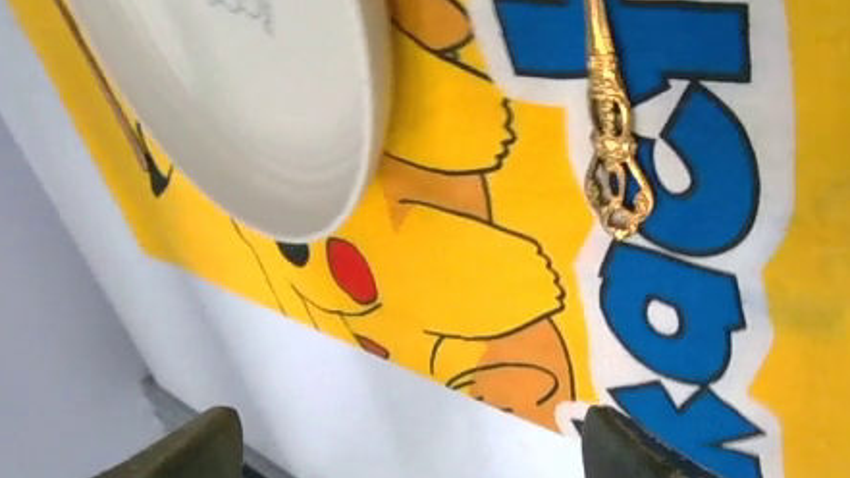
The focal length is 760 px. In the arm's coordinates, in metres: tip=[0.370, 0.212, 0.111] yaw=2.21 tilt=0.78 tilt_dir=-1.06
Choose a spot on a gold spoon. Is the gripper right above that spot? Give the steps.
Gold spoon: pixel (600, 39)
Going straight down, the gripper lands at: (657, 218)
Gap right in the image ≈ -0.024 m
Gap up in the image ≈ 0.041 m
Image right, in the arm's axes = (cos(yaw), sin(yaw)) = (cos(2.21), sin(2.21)) = (-0.597, 0.803)
Image up, in the arm's axes = (-sin(yaw), cos(yaw)) = (-0.803, -0.597)
Move = gap right × image right + gap up × image up = -0.024 × (-0.597, 0.803) + 0.041 × (-0.803, -0.597) = (-0.019, -0.044) m
New position = tip + move = (0.370, 0.212) + (-0.019, -0.044) = (0.351, 0.168) m
Distance to move = √((-0.019)² + (-0.044)²) = 0.048 m
Lined up (within 0.02 m)? 0.048 ≥ 0.02, so no
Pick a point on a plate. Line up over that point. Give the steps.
Plate: pixel (199, 20)
Going straight down, the gripper lands at: (657, 218)
Gap right in the image ≈ -0.203 m
Gap up in the image ≈ -0.008 m, ignoring height (the point only appears above the landing spot because of the viewpoint)
Image right, in the arm's axes = (cos(yaw), sin(yaw)) = (cos(2.21), sin(2.21)) = (-0.597, 0.803)
Image up, in the arm's axes = (-sin(yaw), cos(yaw)) = (-0.803, -0.597)
Move = gap right × image right + gap up × image up = -0.203 × (-0.597, 0.803) + (-0.008) × (-0.803, -0.597) = (0.128, -0.158) m
New position = tip + move = (0.370, 0.212) + (0.128, -0.158) = (0.498, 0.054) m
Distance to move = √(0.128² + (-0.158)²) = 0.203 m
Lined up to begin with (within 0.02 m)? 0.203 ≥ 0.02, so no
